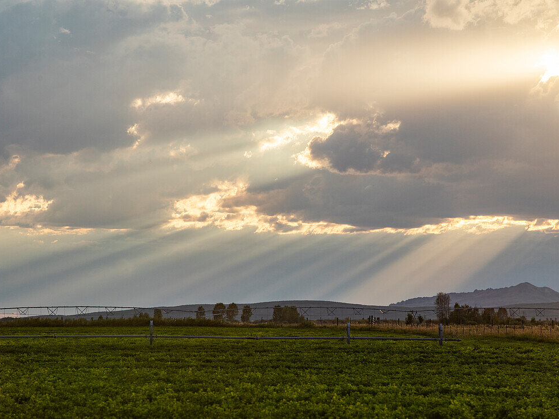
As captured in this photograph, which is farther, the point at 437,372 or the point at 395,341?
the point at 395,341

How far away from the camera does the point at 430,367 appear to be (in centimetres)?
2610

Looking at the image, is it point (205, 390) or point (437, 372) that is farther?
point (437, 372)

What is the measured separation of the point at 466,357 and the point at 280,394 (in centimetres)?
1452

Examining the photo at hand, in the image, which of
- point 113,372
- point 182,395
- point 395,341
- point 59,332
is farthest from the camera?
point 59,332

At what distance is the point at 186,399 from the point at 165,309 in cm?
5240

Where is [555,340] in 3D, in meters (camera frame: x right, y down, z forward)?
(22.81, 10.84, 44.42)

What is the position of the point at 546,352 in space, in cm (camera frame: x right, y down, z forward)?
(1686, 906, 3401)

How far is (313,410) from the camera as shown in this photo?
1744cm

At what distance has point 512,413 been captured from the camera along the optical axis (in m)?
17.7

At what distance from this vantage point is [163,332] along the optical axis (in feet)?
165

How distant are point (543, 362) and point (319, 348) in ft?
40.5

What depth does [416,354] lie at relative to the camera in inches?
1196

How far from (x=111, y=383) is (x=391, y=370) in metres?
12.5

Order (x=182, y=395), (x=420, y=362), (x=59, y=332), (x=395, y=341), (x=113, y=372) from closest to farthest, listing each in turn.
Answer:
(x=182, y=395), (x=113, y=372), (x=420, y=362), (x=395, y=341), (x=59, y=332)

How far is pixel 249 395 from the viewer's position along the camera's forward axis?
19170mm

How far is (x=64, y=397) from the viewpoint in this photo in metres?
18.9

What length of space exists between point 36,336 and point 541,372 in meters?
27.4

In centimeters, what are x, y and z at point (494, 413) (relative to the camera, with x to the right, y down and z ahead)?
(714, 679, 1783)

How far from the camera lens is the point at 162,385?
20631 millimetres

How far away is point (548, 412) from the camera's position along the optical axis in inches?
707

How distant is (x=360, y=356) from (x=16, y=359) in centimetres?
1818

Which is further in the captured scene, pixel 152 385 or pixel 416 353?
pixel 416 353
